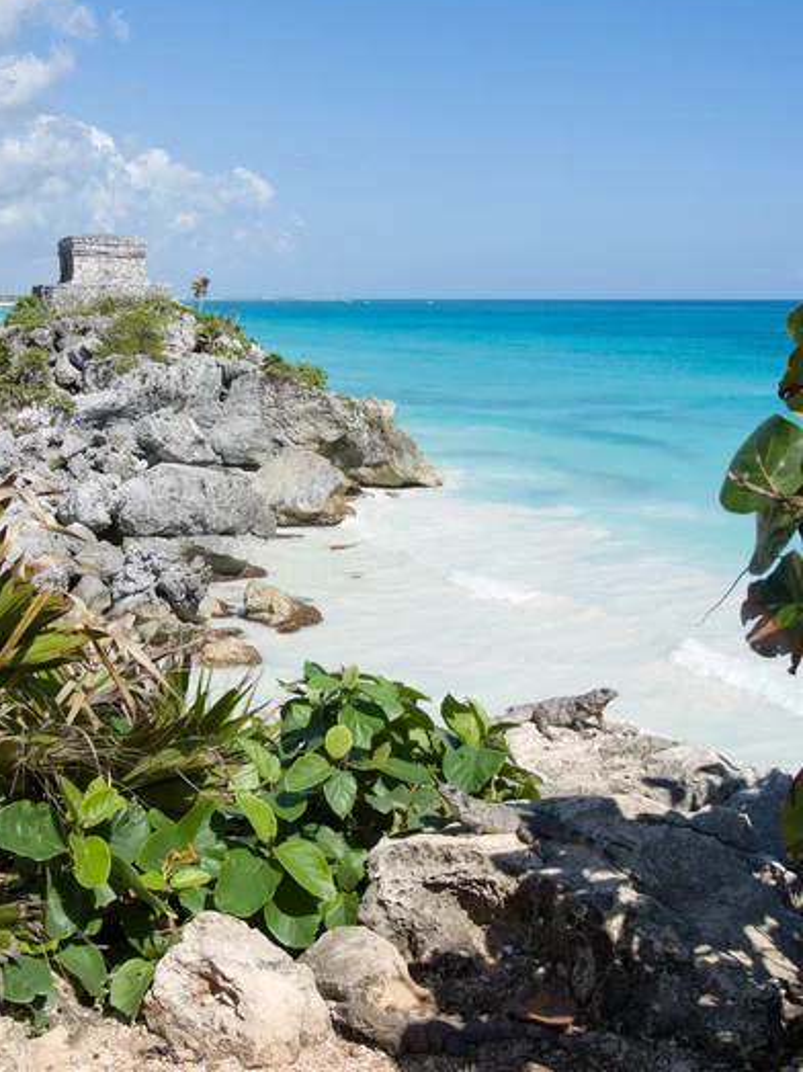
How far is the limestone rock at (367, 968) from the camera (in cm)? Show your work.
Edges: (301, 958), (434, 1011)
Actual size ≈ 37.8 cm
Size in pixels = sqrt((434 - 301)^2 + (1011 - 958)^2) = 143 px
Focal length ≈ 1080 px
Depth = focal length * actual size / size in pixels = 1080 * 37.8 / 143 = 285.5 cm
